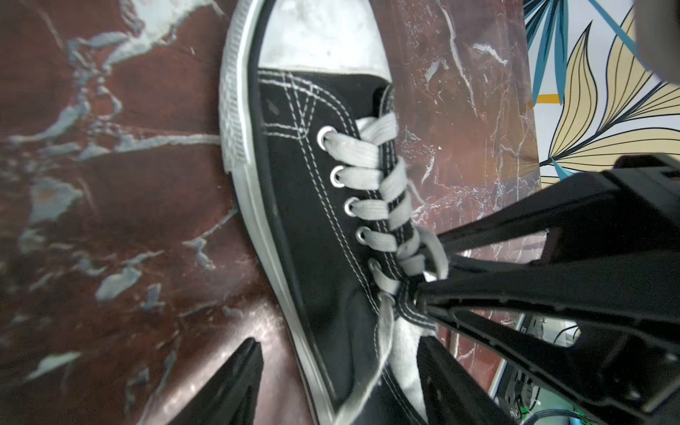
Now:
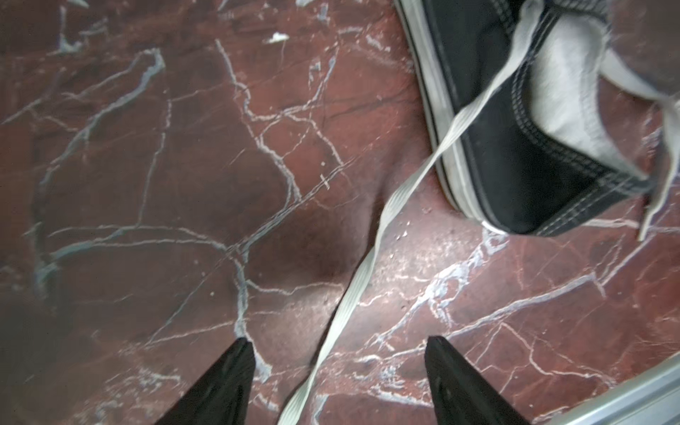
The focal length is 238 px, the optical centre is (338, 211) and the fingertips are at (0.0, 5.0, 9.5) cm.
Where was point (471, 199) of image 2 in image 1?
out of view
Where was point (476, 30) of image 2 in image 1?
[342, 295]
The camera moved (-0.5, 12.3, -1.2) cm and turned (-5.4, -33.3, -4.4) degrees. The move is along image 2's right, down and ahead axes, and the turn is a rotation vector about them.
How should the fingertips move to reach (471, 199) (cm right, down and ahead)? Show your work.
Same point in image 1: out of view, so can't triangulate
Depth by eye ≈ 12.9 cm
Right of the camera = (x - centre x) * depth / focal length = (471 - 338) * 12.9 / 238 = 7.2 cm
Down from the camera = (y - centre y) * depth / focal length = (199 - 211) * 12.9 / 238 = -0.7 cm
From the fingertips = (right, down, depth) - fingertips = (7.2, -0.7, 12.9) - (0.0, 5.0, 9.5) = (7.2, -5.7, 3.4) cm
Between the fingers? no
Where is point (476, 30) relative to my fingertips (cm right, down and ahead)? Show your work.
Same point in image 1: (342, 295)
Lens distortion: small
Without the rotation = (342, 295) rotated by (5.4, 33.3, 4.4) degrees = (490, 290)
Disparity in y = 290 - 30 = 260 px
Pixels from centre = 290 - 211 = 79 px
Depth = (focal length * move down - pixels from centre * move ahead) / disparity = (238 * 12.3 - 79 * (-1.2)) / 260 = (2927.4 - (-94.8)) / 260 = 3022.2 / 260 = 11.6 cm
Right of the camera ≈ 6.7 cm
Down from the camera ≈ -8.3 cm
From the fingertips = (right, down, depth) - fingertips = (6.7, -8.3, 11.6) - (0.0, 5.0, 9.5) = (6.7, -13.3, 2.1) cm
Between the fingers? no
